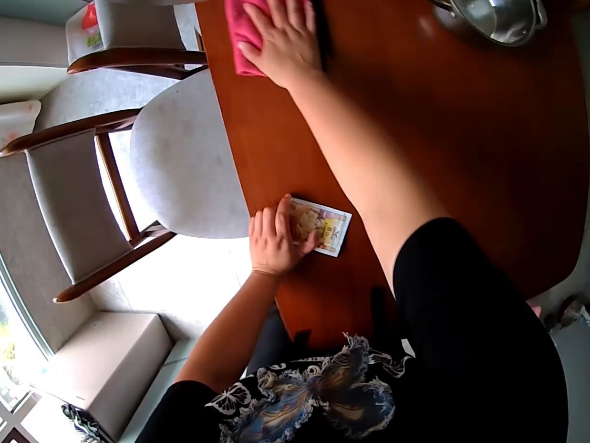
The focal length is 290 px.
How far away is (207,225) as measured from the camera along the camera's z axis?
2.750ft

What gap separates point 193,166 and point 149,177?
169 mm

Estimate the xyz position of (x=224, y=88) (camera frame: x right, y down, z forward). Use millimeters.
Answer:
(-120, -230, 459)

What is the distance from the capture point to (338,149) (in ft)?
1.188

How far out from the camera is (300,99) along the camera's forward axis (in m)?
0.391

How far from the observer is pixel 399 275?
267 mm

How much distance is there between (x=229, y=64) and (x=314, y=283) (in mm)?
434

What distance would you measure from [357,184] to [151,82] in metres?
1.225

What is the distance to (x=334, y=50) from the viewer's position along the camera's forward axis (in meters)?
0.414

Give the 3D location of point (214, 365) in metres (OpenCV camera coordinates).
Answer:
(-0.108, 0.203, 0.364)

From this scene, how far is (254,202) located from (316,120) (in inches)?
8.35

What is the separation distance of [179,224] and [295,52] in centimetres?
64.6

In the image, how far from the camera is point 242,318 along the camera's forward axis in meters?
0.408

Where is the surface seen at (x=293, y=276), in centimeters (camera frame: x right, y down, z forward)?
(-0.1, 10.6, 56.2)

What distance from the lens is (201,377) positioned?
35.2 cm

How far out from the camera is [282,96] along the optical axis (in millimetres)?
449

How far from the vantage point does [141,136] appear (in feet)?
2.515

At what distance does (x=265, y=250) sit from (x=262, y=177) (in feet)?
0.421
